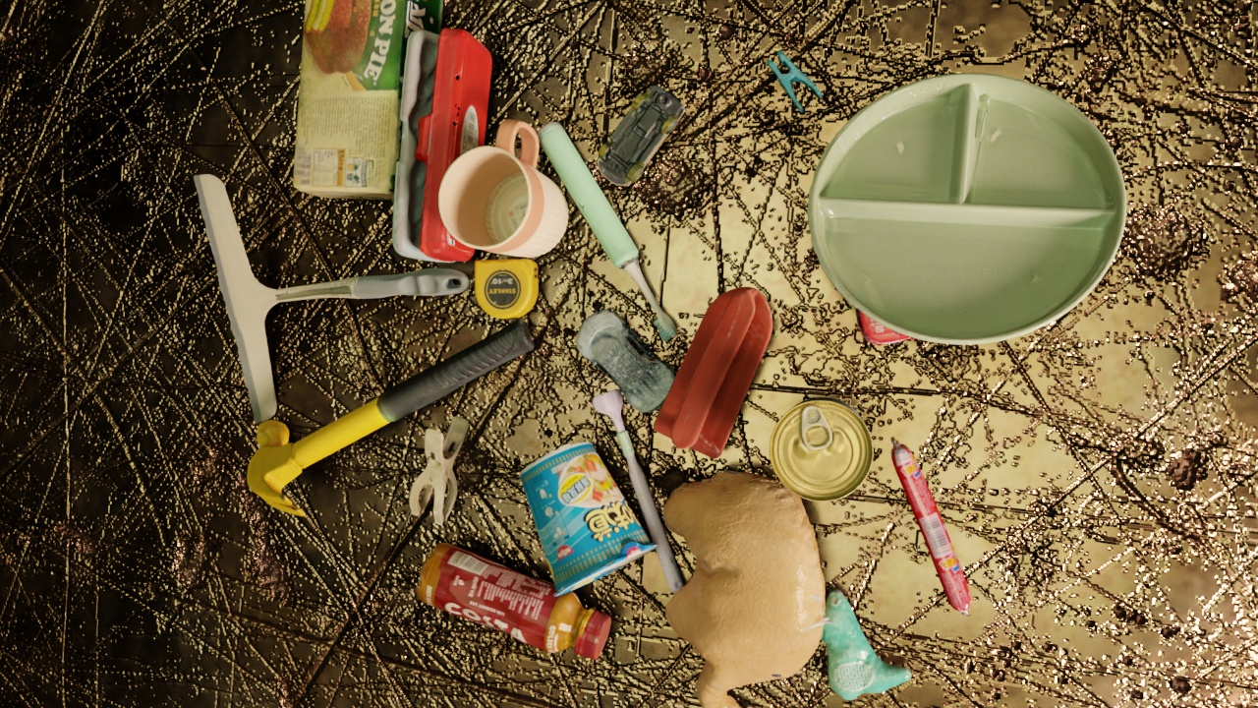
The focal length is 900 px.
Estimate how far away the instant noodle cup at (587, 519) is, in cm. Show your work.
Edge pixels: (547, 453), (608, 574)
Real span across the line of sight ≈ 11.7 cm
Span in pixels = √((608 - 547)² + (574 - 453)²) = 136 px
Depth = focal length · real span / span in pixels = 900 · 11.7 / 136 = 77.4 cm
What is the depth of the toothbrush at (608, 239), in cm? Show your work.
Edge pixels: (545, 126), (674, 335)
Real span across the line of sight ≈ 21.9 cm
Span in pixels = √((674 - 545)² + (335 - 126)²) = 246 px
Depth = focal length · real span / span in pixels = 900 · 21.9 / 246 = 80.1 cm
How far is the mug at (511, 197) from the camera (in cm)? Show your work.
Edge pixels: (508, 119), (508, 256)
Real span across the line of sight ≈ 11.9 cm
Span in pixels = 256 - 119 = 137 px
Depth = focal length · real span / span in pixels = 900 · 11.9 / 137 = 78.2 cm
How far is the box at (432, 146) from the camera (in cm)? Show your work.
Edge pixels: (451, 29), (429, 261)
Real span across the line of sight ≈ 21.0 cm
Span in pixels = √((451 - 429)² + (261 - 29)²) = 233 px
Depth = focal length · real span / span in pixels = 900 · 21.0 / 233 = 81.1 cm
